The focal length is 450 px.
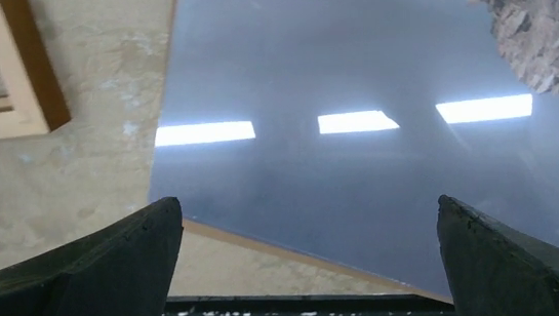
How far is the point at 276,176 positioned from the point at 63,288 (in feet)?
0.57

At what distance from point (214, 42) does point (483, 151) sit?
0.485 ft

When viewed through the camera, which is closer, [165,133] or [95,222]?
[165,133]

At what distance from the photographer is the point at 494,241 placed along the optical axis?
0.10 metres

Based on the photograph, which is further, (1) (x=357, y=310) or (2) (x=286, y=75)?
(1) (x=357, y=310)

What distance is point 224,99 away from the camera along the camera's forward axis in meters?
0.24

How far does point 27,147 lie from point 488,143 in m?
0.26

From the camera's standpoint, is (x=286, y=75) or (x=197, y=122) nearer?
(x=286, y=75)

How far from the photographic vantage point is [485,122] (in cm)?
21.6

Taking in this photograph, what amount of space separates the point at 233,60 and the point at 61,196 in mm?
149

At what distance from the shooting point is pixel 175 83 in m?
0.24

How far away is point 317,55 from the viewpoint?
0.22m

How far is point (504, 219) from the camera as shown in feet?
0.77

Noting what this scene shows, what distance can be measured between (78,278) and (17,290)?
0.01 meters

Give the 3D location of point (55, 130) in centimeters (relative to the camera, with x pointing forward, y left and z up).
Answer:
(26.9, 13.0, 1.6)

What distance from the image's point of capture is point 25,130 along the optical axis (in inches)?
9.74

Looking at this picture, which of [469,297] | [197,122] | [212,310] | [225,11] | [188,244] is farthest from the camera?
[212,310]

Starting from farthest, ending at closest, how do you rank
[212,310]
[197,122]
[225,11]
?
[212,310] > [197,122] > [225,11]

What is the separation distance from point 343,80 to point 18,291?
17.4 centimetres

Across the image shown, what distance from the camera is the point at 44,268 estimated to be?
0.09 meters

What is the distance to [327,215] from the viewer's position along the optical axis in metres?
0.26

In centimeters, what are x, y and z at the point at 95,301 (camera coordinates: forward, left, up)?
(9.3, 3.6, -2.8)

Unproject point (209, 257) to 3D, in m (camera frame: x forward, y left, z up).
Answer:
(0.291, 0.043, -0.062)
